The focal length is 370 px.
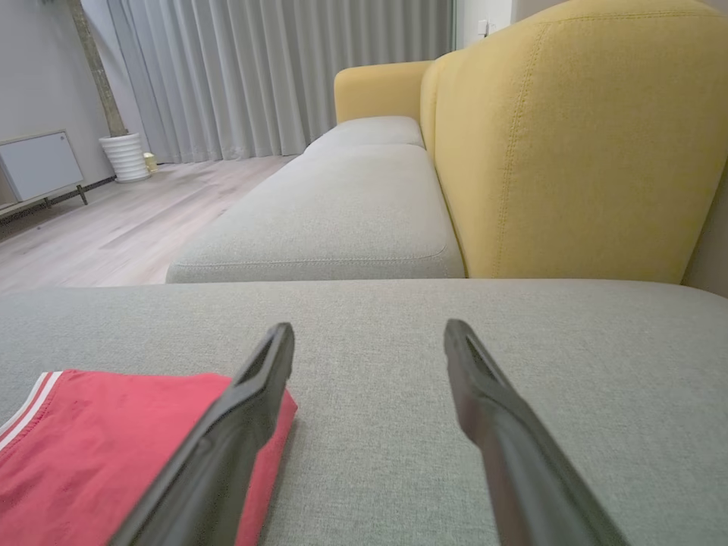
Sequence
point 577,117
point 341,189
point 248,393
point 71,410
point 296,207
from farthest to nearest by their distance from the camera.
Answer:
point 341,189 → point 296,207 → point 577,117 → point 71,410 → point 248,393

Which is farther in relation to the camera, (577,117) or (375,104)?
(375,104)

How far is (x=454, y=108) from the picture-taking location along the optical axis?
941 millimetres

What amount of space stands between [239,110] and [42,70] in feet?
4.94

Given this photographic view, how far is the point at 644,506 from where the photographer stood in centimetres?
20.0

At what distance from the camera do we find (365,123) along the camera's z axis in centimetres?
237.5

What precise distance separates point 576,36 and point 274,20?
11.900 feet

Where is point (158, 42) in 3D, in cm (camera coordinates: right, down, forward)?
(-187.6, -211.1, 350.9)

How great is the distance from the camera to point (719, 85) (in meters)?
0.44

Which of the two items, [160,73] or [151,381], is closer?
[151,381]

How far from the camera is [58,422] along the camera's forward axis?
0.24 metres

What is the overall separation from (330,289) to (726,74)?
0.54 metres

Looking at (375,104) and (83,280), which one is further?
(375,104)

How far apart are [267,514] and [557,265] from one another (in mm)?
511

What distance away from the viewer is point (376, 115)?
9.107 feet

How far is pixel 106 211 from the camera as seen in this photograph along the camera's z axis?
2425mm

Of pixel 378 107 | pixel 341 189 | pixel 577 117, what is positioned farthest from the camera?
pixel 378 107

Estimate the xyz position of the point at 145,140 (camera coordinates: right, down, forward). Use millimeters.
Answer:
(-2239, -1352, 3891)

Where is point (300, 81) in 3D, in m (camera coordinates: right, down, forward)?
(-0.583, -1.757, 3.563)

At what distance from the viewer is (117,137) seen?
3117mm

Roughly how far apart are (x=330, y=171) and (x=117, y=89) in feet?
11.42

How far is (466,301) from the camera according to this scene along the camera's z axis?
0.41 meters

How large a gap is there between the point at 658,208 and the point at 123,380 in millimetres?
647
